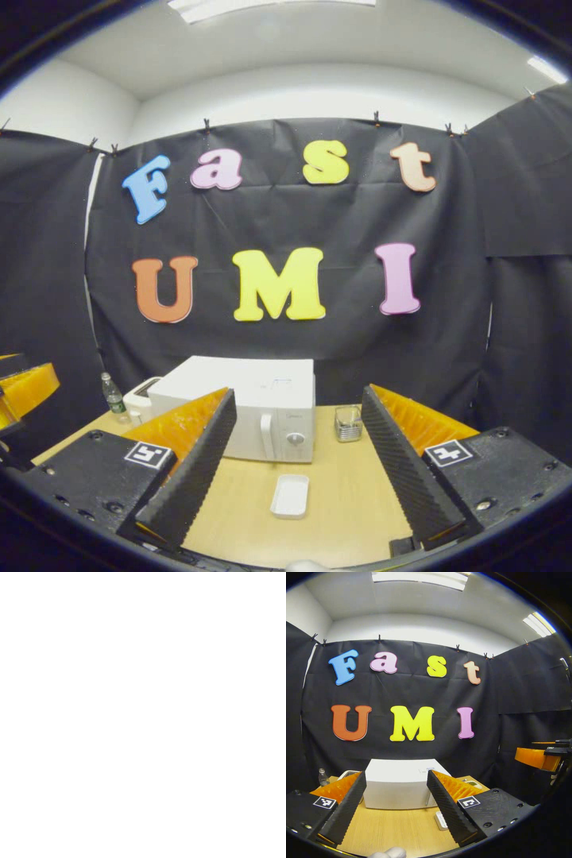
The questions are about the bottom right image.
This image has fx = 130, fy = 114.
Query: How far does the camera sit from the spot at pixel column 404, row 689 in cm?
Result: 93.2
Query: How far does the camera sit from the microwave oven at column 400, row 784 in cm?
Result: 43.2
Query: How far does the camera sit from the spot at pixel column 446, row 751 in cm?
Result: 99.0
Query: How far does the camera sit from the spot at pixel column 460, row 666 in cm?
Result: 112.5
